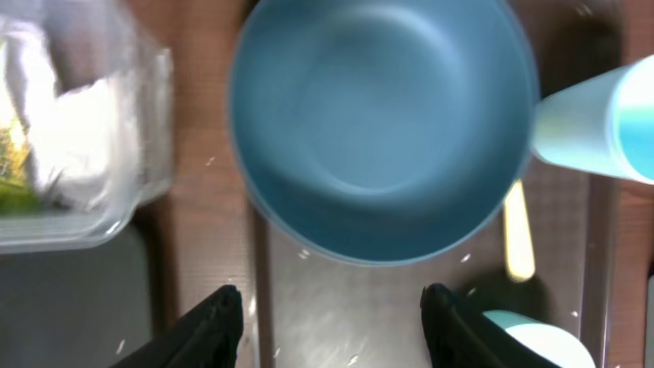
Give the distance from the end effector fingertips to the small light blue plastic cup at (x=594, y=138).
0.202 meters
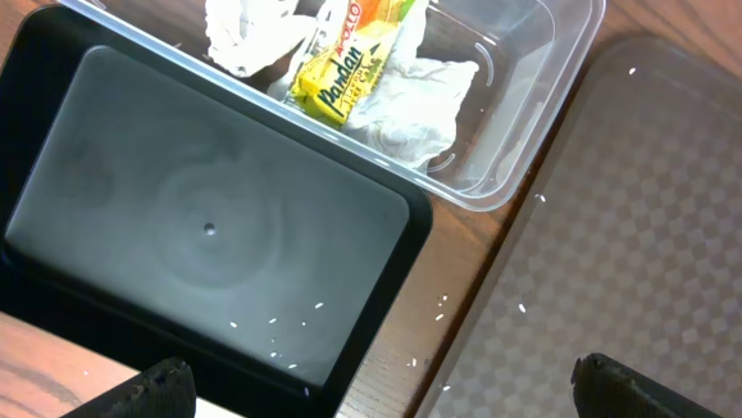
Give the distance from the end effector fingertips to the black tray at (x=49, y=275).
0.309 meters
